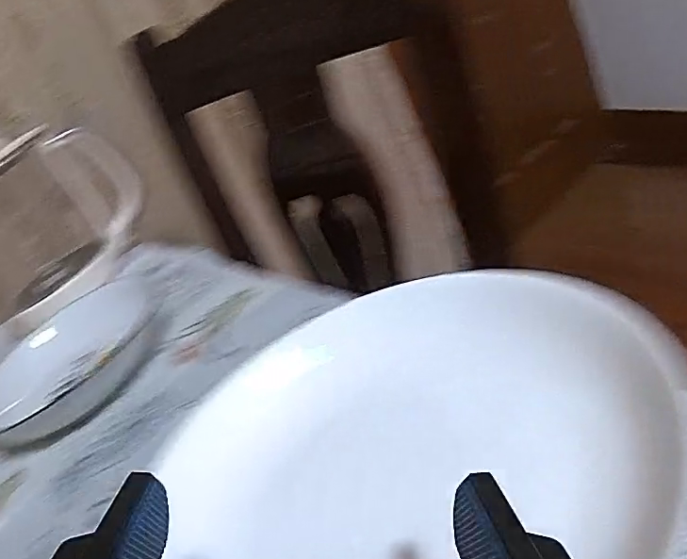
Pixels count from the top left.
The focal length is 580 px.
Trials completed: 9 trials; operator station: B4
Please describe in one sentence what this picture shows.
A large white dish is seen up close between two dark gripper fingertips, with a smaller white dish, a pale handled object and a dark wooden chair beyond it.
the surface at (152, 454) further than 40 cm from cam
no
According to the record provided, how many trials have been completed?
9 trials
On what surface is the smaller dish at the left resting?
A table with a pale, patterned covering
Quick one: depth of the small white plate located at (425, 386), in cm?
24.0 cm
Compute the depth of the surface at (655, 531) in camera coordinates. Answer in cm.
12.7 cm
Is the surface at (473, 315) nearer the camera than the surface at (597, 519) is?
no
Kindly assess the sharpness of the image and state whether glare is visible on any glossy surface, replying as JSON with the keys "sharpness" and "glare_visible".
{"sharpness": "blurred", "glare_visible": true}
